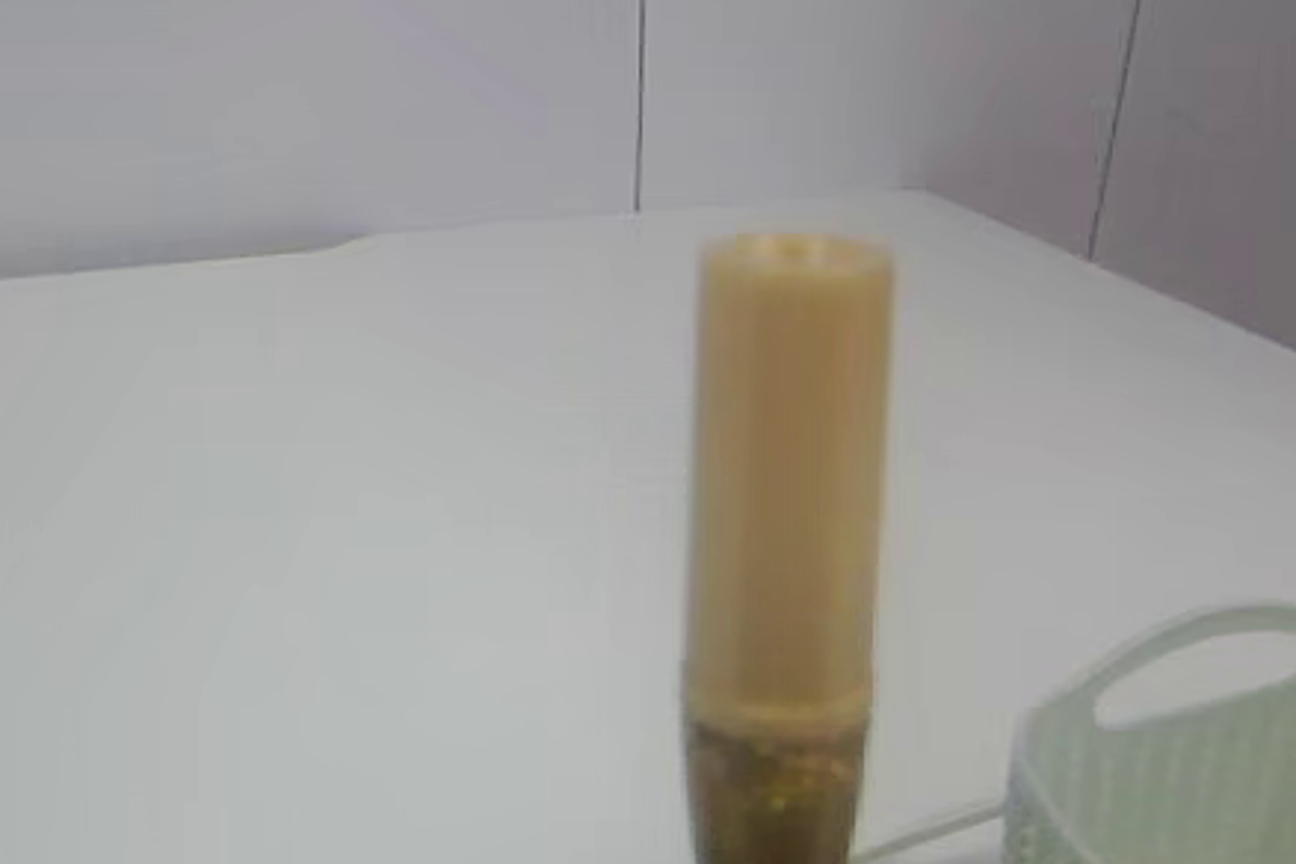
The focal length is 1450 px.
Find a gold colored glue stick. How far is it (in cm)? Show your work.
Position in the image: (788, 664)
Opposite edges: (690, 798), (856, 806)
Span in the image = √((856 - 690)² + (806 - 798)²) = 166 px
True span ≈ 1.2 cm
Distance from the camera = focal length · true span / span in the image = 1450 · 1.2 / 166 = 10.5 cm
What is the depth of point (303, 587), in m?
0.507
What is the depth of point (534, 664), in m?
0.475
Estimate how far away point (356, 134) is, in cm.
81.2
